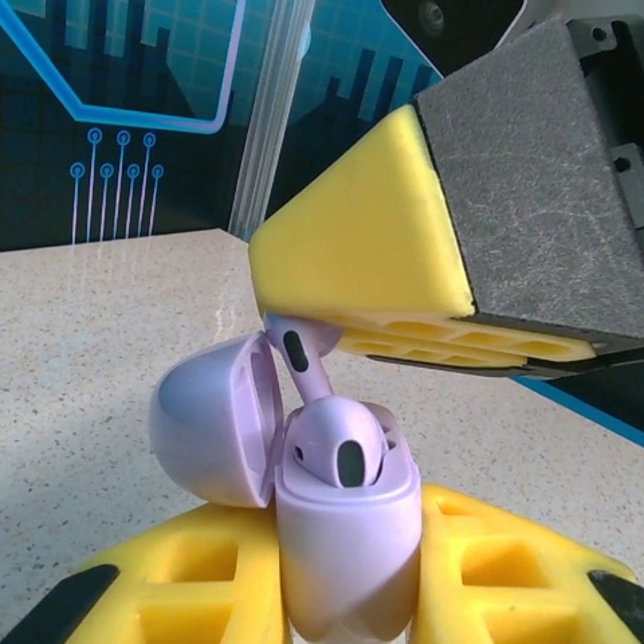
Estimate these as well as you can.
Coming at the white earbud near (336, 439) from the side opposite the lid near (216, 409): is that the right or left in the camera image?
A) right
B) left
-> A
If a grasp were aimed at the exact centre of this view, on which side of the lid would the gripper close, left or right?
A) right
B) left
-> A
